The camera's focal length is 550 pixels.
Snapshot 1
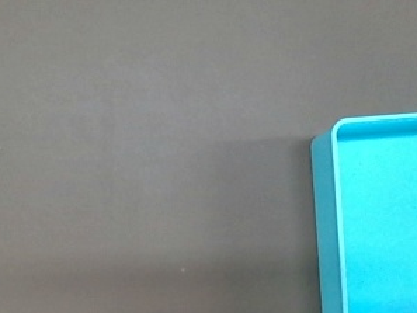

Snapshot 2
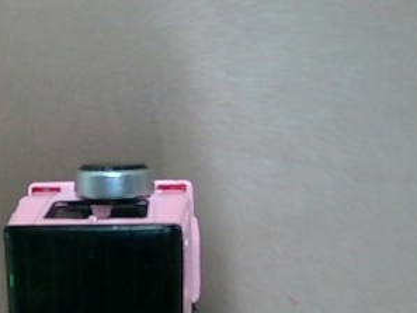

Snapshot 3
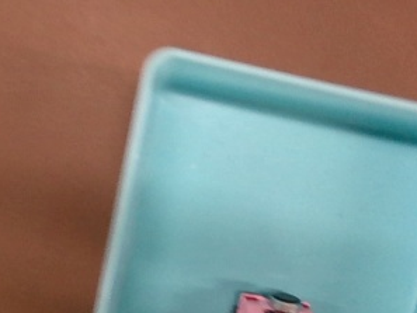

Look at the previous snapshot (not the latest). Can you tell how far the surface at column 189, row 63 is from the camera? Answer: roughly 20.5 cm
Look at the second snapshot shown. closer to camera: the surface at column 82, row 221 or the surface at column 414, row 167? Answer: the surface at column 82, row 221
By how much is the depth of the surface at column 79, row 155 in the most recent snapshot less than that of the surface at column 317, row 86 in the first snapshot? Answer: 22.7 cm
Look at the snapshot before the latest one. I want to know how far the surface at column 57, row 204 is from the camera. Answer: roughly 13.4 cm
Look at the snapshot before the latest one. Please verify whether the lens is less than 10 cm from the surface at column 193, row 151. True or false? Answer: false
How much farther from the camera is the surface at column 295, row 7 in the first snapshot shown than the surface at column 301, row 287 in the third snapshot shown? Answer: 20.3 cm
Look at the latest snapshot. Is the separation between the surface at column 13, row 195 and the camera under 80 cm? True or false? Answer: true
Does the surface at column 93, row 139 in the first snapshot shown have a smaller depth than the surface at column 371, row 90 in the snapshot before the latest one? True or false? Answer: false
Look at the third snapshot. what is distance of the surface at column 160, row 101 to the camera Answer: roughly 38.2 cm
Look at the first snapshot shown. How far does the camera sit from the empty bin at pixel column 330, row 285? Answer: roughly 54.5 cm
